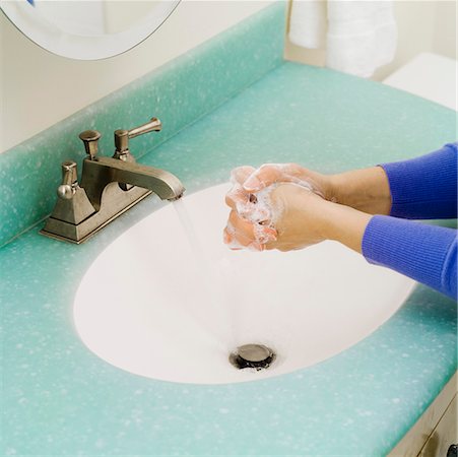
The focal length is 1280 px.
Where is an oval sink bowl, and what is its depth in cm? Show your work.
Position in the image: (223, 300)
Endpoints: (77, 297), (403, 300)
Apparent span = √((403 − 77)² + (300 − 297)²) = 326 px
True span ≈ 39.2 cm
Depth = focal length × true span / apparent span = 1280 × 39.2 / 326 = 153.9 cm
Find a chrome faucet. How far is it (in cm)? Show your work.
Position in the image: (106, 187)
Endpoints: (41, 233), (160, 128)
Apparent span = √((160 − 41)² + (233 − 128)²) = 159 px
True span ≈ 18.7 cm
Depth = focal length × true span / apparent span = 1280 × 18.7 / 159 = 150.5 cm
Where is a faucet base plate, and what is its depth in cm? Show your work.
Position in the image: (96, 217)
Endpoints: (45, 236), (147, 189)
Apparent span = √((147 − 45)² + (236 − 189)²) = 112 px
True span ≈ 13.4 cm
Depth = focal length × true span / apparent span = 1280 × 13.4 / 112 = 153.1 cm
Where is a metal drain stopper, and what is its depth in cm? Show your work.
Position in the image: (252, 356)
Endpoints: (230, 357), (274, 355)
Apparent span = √((274 − 230)² + (357 − 355)²) = 44 px
True span ≈ 5.2 cm
Depth = focal length × true span / apparent span = 1280 × 5.2 / 44 = 151.3 cm
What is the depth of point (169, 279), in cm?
156.0
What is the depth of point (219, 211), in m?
1.63
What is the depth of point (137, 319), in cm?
147.8
